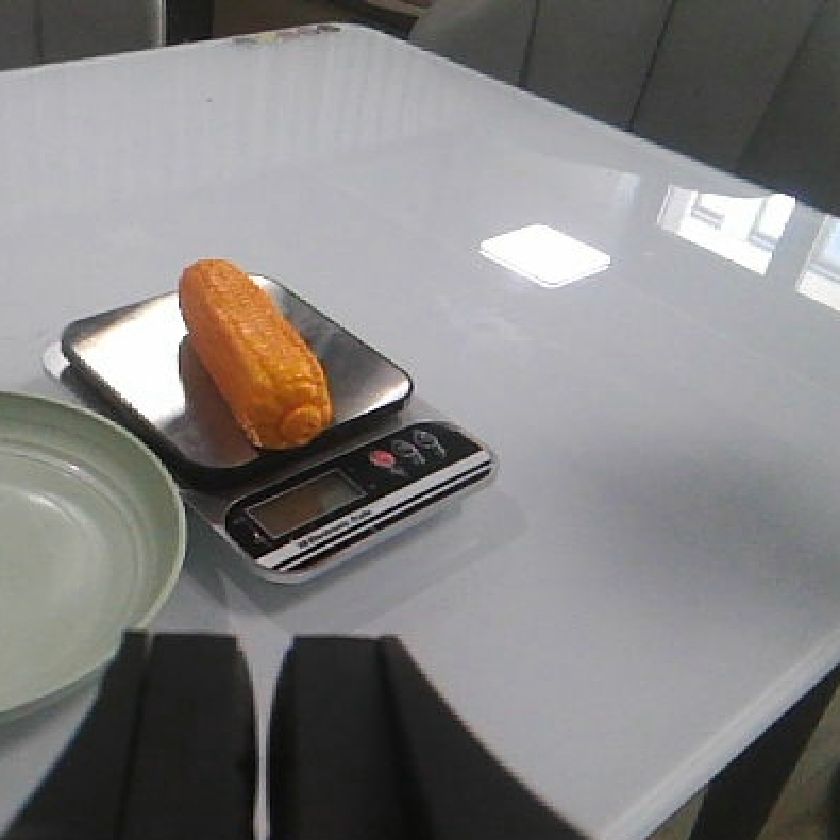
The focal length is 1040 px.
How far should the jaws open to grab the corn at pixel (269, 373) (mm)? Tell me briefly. Side to side, the width of the corn at pixel (269, 373) is about 43mm.
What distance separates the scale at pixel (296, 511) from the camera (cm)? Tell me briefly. From the viewpoint of this photo, the scale at pixel (296, 511) is 45.2cm away.
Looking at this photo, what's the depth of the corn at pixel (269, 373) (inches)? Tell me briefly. The corn at pixel (269, 373) is at a depth of 17.5in.
